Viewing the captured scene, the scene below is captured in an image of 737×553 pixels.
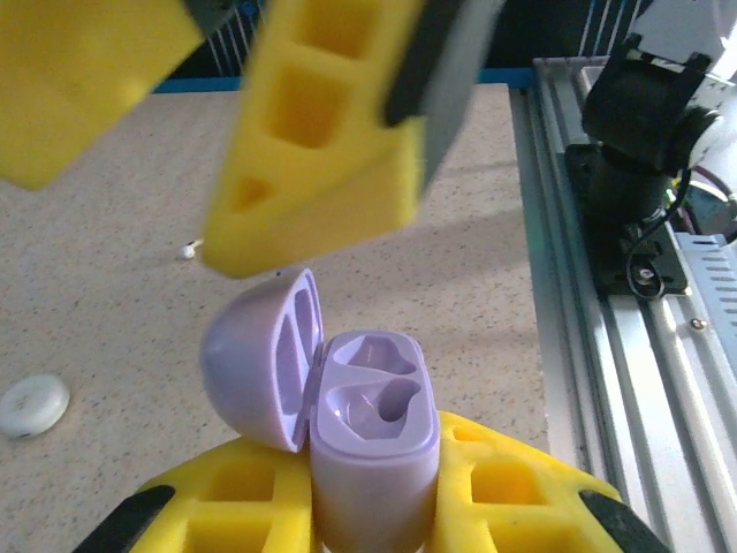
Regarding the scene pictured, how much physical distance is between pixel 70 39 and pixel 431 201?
402 millimetres

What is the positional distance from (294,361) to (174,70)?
0.792m

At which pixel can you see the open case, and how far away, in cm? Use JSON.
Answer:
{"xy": [371, 421], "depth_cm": 7.1}

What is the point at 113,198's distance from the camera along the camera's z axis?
52.3 centimetres

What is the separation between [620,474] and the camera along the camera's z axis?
0.282m

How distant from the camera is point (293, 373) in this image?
7.2 centimetres

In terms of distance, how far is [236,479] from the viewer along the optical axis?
69 mm

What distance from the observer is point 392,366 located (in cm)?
8.5

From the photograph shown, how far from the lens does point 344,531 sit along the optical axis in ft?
0.210

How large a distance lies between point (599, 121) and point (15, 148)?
1.199 ft

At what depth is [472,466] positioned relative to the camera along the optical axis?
2.61 inches

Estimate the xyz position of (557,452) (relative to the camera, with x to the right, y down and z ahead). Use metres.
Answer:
(0.126, 0.117, 0.296)

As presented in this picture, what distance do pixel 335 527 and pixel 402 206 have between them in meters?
0.050

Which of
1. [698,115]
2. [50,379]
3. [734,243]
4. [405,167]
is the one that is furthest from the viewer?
[734,243]

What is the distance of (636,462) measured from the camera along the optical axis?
285 mm

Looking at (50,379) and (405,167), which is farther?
(50,379)

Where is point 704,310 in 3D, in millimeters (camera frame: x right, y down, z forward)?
(263, 27, 348)

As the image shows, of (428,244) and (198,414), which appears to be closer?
(198,414)
